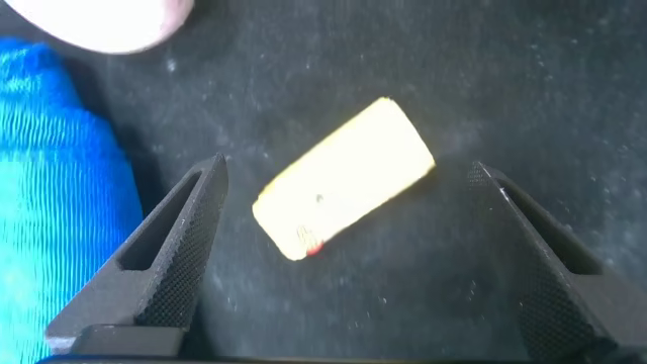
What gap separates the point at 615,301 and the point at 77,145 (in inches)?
6.65

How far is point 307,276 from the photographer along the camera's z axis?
0.531 feet

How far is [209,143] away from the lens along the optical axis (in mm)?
146

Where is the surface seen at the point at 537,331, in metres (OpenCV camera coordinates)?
(0.055, 0.037, 0.083)

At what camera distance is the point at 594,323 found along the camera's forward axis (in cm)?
6.6

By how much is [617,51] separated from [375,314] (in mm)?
152

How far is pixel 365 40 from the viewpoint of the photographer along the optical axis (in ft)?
0.43

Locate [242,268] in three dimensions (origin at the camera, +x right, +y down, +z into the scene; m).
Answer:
(-0.039, 0.041, 0.163)

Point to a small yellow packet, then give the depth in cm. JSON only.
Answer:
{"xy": [344, 177], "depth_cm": 11.3}

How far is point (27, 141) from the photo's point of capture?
0.12 m

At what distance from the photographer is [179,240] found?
0.09 m

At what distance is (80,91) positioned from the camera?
143 mm

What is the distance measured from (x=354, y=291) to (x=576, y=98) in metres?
0.13

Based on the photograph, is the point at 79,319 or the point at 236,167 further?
the point at 236,167

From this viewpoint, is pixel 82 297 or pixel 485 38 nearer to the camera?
pixel 82 297

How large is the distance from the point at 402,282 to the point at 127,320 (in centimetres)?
12.4

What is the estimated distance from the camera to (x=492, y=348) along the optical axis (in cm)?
16.7
